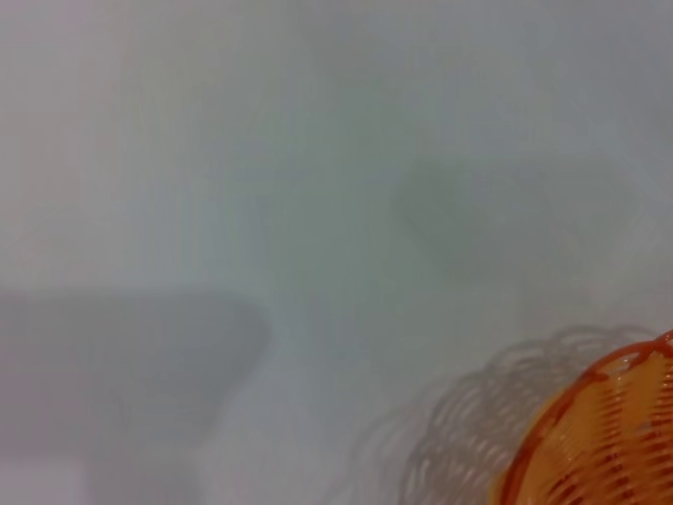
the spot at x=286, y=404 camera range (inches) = 8
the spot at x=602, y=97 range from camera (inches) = 12
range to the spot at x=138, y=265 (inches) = 9
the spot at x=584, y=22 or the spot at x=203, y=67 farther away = spot at x=584, y=22
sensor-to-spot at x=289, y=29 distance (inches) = 11
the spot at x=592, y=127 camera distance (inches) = 12
